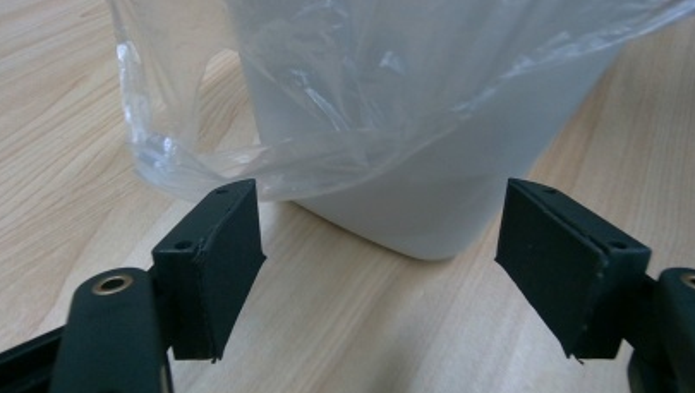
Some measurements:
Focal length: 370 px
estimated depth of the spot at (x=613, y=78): 25.4 centimetres
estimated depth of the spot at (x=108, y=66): 23.5 centimetres
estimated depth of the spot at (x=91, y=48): 24.4 centimetres
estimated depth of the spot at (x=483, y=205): 13.1 centimetres
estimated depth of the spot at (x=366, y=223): 15.9 centimetres
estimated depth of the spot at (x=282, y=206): 17.6 centimetres
